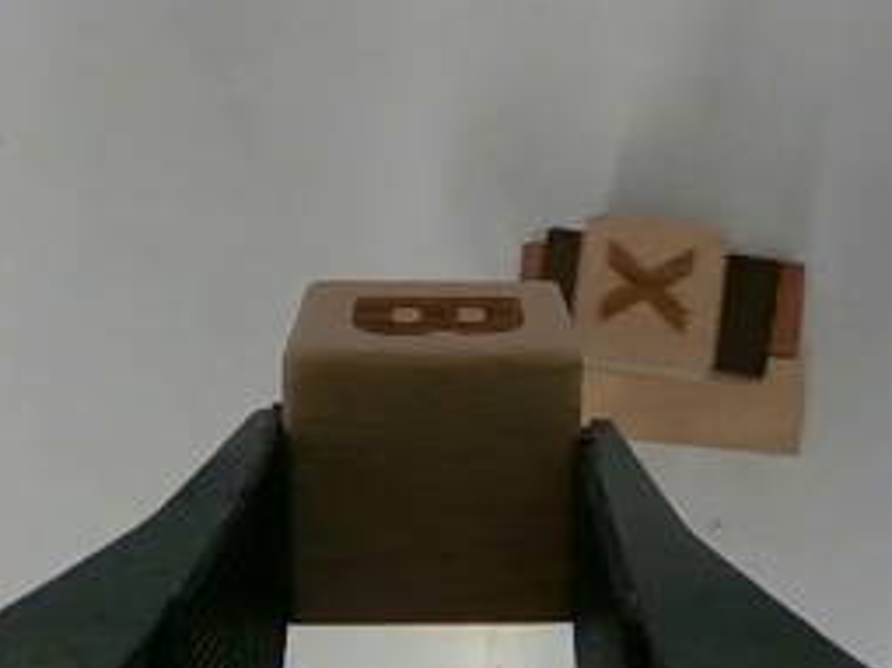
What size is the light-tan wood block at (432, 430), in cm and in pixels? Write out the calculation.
Actual span ≈ 3.7 cm
Endpoints: (432, 281), (432, 620)
Apparent span = 620 − 281 = 339 px
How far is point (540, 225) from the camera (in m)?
0.46
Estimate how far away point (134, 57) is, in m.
0.48
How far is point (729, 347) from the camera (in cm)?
34.1
